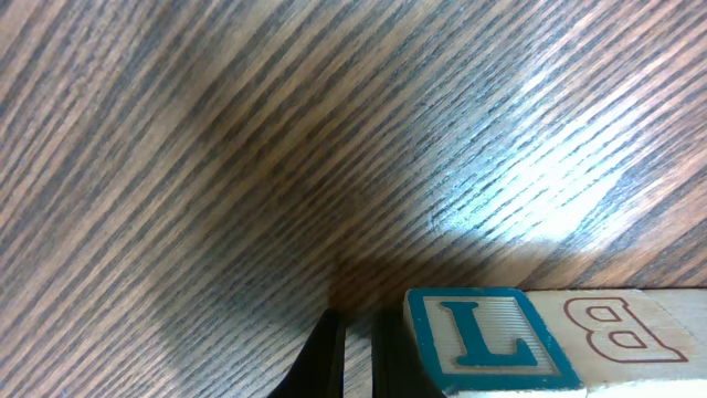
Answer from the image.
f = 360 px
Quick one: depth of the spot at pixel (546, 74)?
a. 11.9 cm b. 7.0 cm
b
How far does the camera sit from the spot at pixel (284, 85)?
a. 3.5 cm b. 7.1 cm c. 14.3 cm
b
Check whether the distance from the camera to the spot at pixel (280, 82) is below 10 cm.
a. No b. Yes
b
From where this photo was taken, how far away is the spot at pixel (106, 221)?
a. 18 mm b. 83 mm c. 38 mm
b
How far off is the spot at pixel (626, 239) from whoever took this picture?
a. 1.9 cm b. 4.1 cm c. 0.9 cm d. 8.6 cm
d
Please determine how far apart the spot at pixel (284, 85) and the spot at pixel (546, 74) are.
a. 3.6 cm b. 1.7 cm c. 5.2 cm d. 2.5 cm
c
